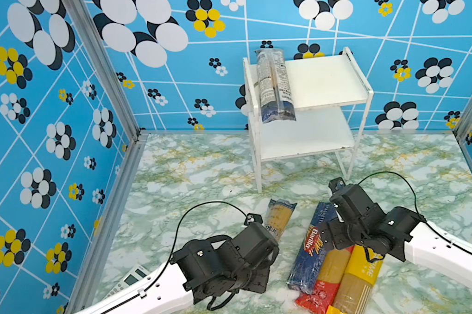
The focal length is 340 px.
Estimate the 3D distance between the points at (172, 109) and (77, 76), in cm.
32.4
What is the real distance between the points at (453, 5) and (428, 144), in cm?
45.7
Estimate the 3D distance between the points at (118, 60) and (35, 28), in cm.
27.2
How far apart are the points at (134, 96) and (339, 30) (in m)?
0.700
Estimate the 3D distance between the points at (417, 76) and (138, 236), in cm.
98.1
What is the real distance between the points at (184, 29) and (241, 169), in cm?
45.5
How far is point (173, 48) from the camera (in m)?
1.023
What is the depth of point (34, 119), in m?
0.764
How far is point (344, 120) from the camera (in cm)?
103.8
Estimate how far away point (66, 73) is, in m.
0.893
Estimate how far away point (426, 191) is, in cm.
106.5
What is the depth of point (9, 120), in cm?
70.0
